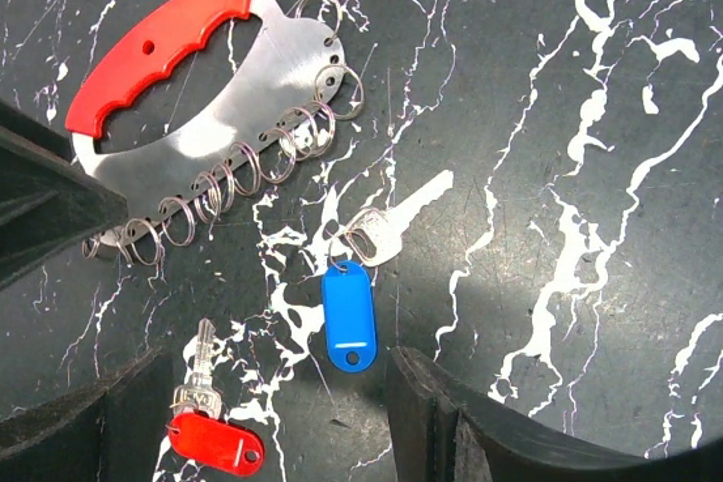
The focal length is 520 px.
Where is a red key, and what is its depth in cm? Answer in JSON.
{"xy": [218, 444], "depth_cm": 24.3}
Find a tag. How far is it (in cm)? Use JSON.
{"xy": [347, 288], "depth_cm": 22.5}
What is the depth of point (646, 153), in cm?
19.7
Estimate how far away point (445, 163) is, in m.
0.22
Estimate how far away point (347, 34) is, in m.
0.23
